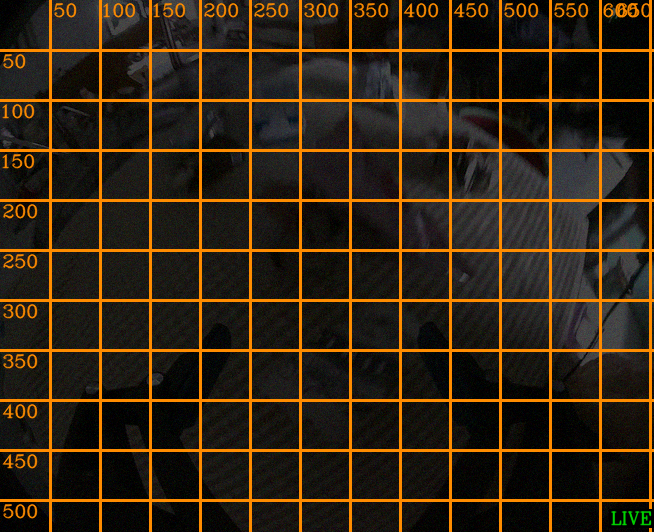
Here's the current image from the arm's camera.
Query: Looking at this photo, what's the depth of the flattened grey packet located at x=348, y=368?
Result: approximately 6.3 inches
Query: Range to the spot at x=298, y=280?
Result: approximately 7.3 inches
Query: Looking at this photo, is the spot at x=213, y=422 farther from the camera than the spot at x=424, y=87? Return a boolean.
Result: false
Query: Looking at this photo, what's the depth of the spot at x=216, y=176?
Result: approximately 8.7 inches
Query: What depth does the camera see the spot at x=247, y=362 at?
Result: approximately 6.4 inches
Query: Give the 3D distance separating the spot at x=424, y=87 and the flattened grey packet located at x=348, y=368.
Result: approximately 87.8 inches
